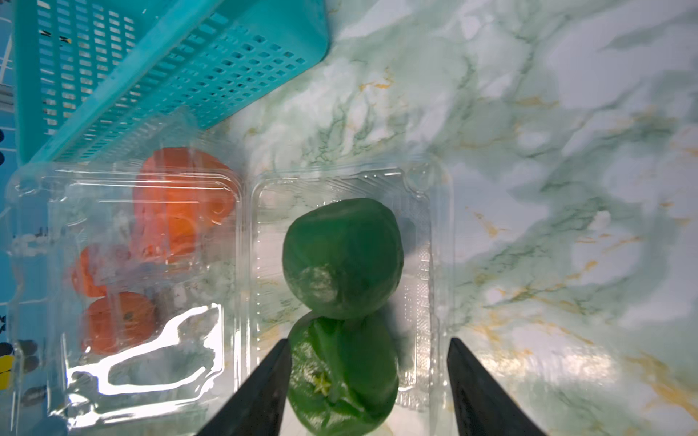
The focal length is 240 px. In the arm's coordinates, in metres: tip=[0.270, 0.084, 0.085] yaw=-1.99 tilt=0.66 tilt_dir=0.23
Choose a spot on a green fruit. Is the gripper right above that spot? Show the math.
Green fruit: pixel (340, 377)
Going straight down, the gripper lands at: (413, 297)
Offset right in the image ~ -0.028 m
Offset up in the image ~ -0.031 m
Image right, in the arm's axes = (cos(yaw), sin(yaw)) = (cos(-1.99), sin(-1.99)) = (-0.407, -0.913)
Image up, in the arm's axes = (-sin(yaw), cos(yaw)) = (0.913, -0.407)
Move = offset right * image right + offset up * image up = -0.028 * (-0.407, -0.913) + (-0.031) * (0.913, -0.407) = (-0.017, 0.038) m
Target = tip + move = (0.270, 0.084) + (-0.017, 0.038) = (0.253, 0.122) m
Distance to move = sqrt((-0.017)**2 + 0.038**2) = 0.042 m
Lined up (within 0.02 m)? 0.042 >= 0.02, so no
